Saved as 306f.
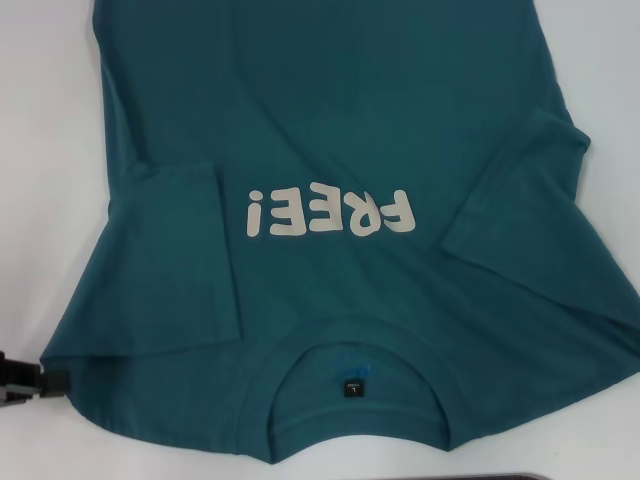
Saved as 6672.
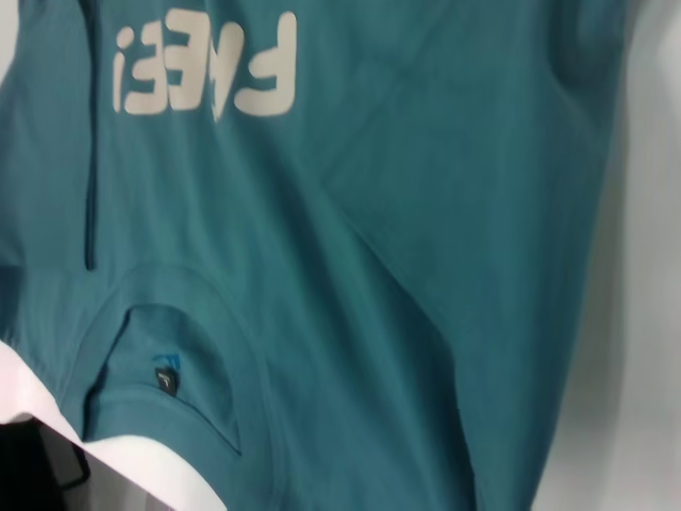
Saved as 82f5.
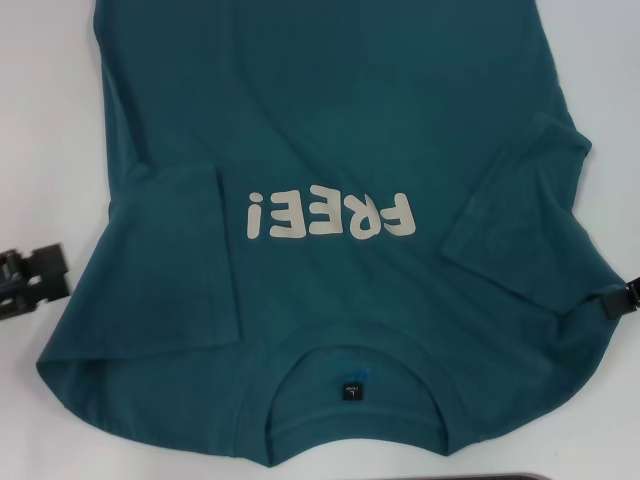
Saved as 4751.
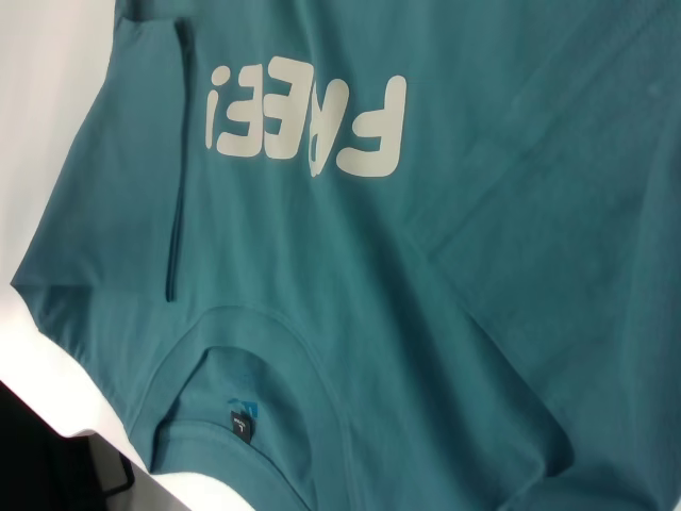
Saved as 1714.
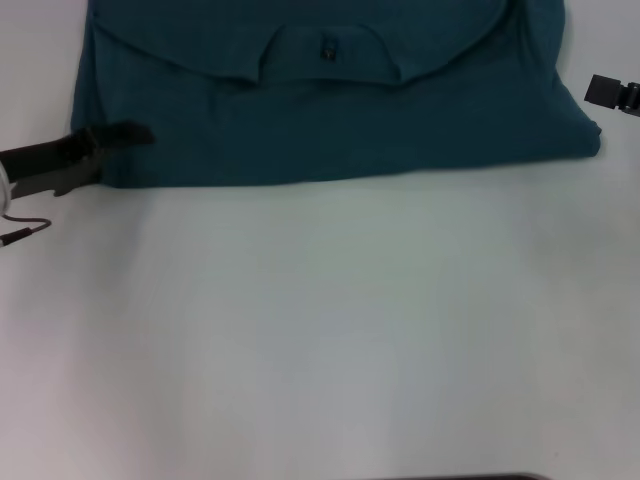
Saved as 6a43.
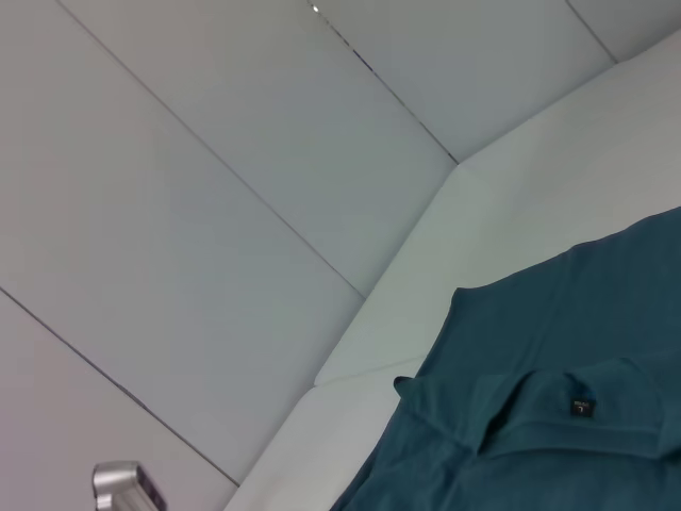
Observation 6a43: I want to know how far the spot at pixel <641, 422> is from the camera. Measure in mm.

Roughly 418 millimeters.

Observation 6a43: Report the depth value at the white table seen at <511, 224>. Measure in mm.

Roughly 873 millimeters.

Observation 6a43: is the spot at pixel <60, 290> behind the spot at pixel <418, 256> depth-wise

Nope.

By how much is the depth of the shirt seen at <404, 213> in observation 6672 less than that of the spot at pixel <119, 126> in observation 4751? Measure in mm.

218 millimeters.

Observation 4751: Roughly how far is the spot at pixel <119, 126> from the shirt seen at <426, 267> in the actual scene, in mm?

Roughly 295 millimeters.

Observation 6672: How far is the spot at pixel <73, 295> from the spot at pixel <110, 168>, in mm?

Roughly 87 millimeters.

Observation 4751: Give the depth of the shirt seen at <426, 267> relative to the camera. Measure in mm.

Roughly 272 millimeters.

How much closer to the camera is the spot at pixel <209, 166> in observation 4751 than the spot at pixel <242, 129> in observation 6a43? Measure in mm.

734 millimeters.

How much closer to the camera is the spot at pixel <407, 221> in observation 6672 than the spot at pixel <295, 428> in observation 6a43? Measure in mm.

710 millimeters.

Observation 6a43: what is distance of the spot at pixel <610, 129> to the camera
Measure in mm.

Roughly 858 millimeters.

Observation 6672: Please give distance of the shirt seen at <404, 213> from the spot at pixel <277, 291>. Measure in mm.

Roughly 75 millimeters.

